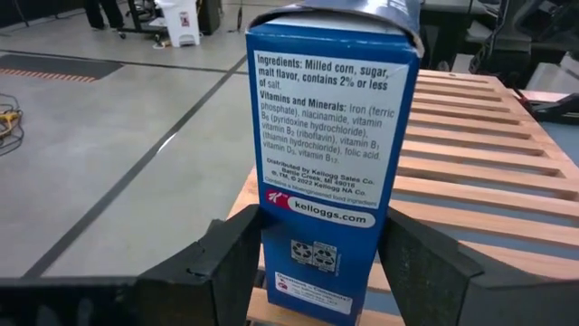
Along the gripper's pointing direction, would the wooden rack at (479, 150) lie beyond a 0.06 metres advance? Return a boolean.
True
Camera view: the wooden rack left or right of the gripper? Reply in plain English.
Right, I think.
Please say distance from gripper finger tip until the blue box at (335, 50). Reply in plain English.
The blue box is 0.062 metres away.
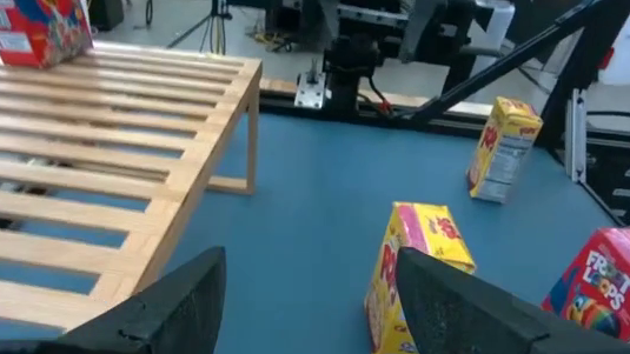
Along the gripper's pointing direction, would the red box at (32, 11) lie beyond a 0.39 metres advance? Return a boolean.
False
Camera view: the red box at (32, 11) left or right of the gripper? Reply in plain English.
Left, I think.
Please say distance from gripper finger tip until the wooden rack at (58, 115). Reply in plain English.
The wooden rack is 0.246 metres away.
